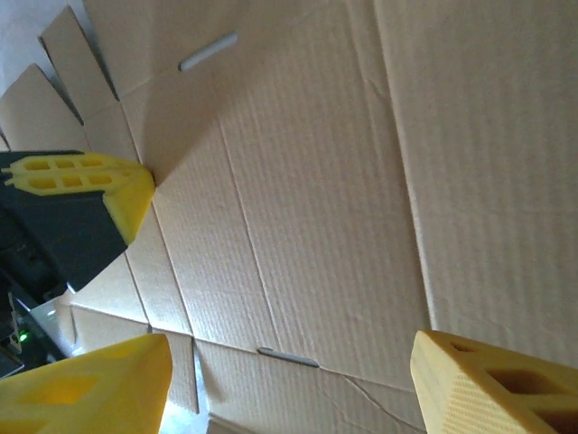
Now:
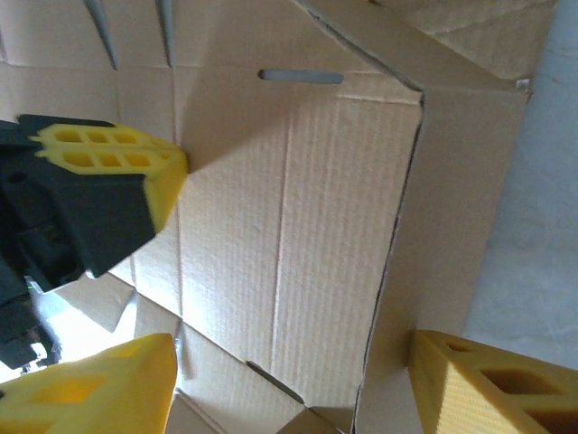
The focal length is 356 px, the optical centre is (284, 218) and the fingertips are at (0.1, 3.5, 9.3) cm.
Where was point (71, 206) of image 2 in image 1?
[36, 224]
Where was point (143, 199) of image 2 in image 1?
[106, 212]
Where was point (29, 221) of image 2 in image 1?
[2, 243]
